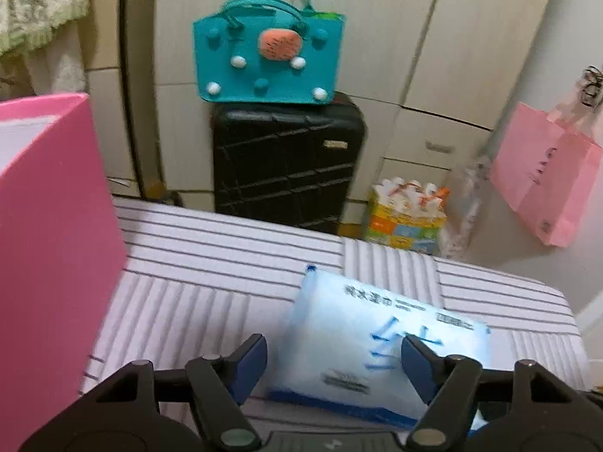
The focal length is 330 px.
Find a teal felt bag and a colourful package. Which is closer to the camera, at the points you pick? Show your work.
Teal felt bag: at (266, 55), depth ≈ 51.7 cm
Colourful package: at (406, 215), depth ≈ 101.6 cm
Comparison: 51.7 < 101.6
Answer: teal felt bag
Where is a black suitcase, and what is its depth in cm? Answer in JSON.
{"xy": [283, 164], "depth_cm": 70.6}
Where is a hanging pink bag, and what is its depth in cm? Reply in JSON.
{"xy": [545, 177], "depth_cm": 61.9}
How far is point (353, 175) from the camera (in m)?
0.774
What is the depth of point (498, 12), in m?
0.596
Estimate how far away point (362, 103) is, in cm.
83.7
